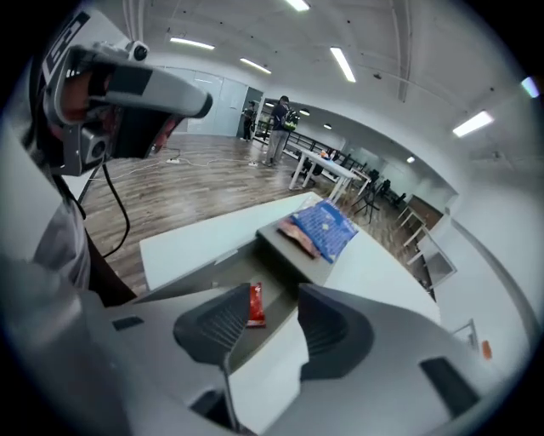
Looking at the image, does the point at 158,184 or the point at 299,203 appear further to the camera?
the point at 158,184

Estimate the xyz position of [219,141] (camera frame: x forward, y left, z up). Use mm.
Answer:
(3638, 1766, 2610)

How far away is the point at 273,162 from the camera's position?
118.58 inches

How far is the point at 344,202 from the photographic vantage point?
269.5 centimetres

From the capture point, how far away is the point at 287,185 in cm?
247.4

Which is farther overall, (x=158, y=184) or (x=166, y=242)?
(x=158, y=184)

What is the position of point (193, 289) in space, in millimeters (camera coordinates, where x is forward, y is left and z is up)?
(153, 115, -98)

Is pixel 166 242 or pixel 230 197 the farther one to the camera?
pixel 230 197

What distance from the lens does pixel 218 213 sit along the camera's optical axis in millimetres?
1355

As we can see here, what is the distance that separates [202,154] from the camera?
245.5 centimetres

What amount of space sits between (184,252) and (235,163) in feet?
9.140

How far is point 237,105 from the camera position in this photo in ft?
13.233

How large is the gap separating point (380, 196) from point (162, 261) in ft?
23.810

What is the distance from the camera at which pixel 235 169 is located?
2.327 meters

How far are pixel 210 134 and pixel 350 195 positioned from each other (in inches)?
218.17

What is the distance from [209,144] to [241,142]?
154.4 cm

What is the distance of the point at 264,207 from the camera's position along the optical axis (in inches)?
13.73
